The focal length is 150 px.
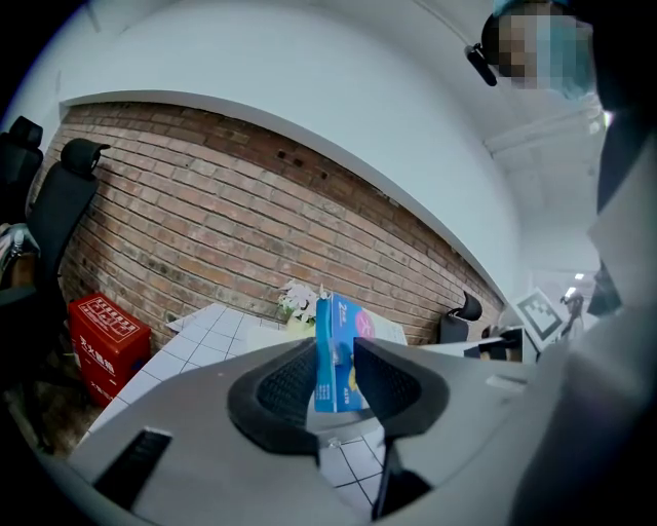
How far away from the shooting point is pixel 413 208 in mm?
662

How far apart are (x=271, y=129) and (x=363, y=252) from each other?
0.636 m

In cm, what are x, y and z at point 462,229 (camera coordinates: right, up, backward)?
(76.8, 19.1, -73.5)

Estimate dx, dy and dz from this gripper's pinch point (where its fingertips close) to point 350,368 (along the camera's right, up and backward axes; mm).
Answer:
(8, -33, -1)

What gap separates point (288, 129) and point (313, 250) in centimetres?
46.8

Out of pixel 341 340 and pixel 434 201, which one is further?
pixel 434 201

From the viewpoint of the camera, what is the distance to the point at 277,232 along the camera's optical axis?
55.6 centimetres

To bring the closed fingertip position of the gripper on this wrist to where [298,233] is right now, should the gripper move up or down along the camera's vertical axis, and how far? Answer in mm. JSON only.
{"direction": "up", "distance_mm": 163}

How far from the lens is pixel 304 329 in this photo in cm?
46.5

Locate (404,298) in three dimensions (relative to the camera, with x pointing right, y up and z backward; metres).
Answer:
(0.400, -0.196, -0.779)

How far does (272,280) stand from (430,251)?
2.867 ft

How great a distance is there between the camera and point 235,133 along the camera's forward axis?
46.6 centimetres

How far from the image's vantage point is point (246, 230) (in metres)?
0.518

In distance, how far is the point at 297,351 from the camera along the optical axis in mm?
91

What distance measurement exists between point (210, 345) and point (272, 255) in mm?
356

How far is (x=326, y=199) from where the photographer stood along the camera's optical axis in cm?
61.2

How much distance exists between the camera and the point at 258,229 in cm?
53.1

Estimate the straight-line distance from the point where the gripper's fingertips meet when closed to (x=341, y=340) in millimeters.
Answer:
13

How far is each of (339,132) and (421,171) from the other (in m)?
0.410

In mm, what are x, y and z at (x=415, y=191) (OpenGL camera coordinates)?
(365, 306, -588)

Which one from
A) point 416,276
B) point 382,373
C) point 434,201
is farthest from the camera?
point 416,276

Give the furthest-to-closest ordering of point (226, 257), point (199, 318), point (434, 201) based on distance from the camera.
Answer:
point (434, 201), point (226, 257), point (199, 318)

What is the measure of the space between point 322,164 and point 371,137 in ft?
0.748

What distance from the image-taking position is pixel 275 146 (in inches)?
20.74

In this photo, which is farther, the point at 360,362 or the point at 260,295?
the point at 260,295

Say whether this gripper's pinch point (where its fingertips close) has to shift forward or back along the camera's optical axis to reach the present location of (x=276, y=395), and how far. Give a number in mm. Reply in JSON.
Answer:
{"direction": "back", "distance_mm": 46}

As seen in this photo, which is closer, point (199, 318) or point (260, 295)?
point (199, 318)
